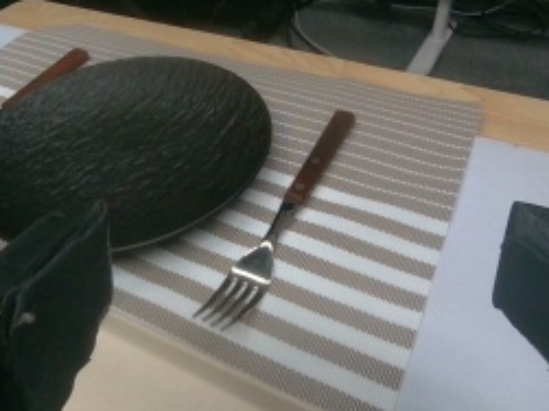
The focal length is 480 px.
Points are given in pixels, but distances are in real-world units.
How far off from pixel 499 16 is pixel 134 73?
1.797 m

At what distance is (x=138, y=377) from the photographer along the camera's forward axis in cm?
23.0

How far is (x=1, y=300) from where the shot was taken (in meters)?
0.059

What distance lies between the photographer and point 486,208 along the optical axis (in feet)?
0.993

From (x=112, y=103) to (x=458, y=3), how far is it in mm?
1809

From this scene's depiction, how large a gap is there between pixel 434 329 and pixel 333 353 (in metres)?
0.054

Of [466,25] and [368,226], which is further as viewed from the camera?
[466,25]

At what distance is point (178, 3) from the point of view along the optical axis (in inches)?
61.22

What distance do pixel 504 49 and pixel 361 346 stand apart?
1.689 m

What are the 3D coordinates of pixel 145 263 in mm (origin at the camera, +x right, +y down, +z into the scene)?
(-77, 34, 279)

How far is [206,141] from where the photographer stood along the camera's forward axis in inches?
13.25

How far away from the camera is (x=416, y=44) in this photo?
1.692 metres

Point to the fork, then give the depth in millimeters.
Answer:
(274,235), 288 millimeters

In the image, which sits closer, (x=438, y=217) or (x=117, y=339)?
(x=117, y=339)

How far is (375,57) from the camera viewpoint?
1.646m

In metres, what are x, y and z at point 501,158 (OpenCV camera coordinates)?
(0.157, -0.033, 0.334)

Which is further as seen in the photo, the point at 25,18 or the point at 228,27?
the point at 228,27

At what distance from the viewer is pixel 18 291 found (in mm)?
62
